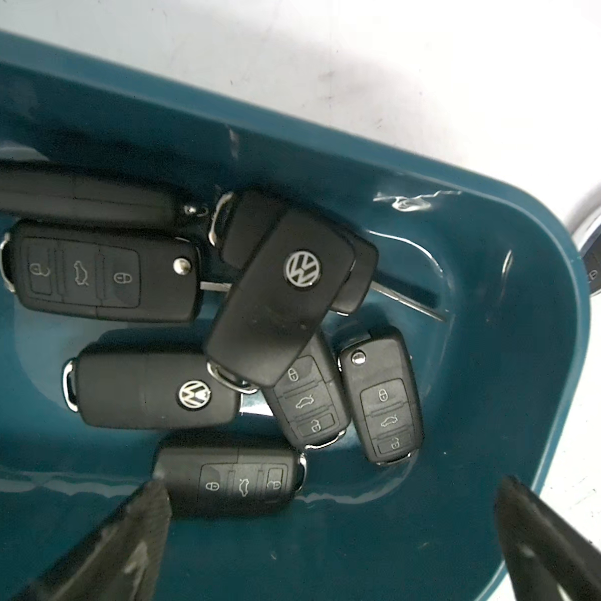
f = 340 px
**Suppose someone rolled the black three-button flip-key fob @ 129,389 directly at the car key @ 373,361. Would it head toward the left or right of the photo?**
Right.

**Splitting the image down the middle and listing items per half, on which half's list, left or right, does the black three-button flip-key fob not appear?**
Right.

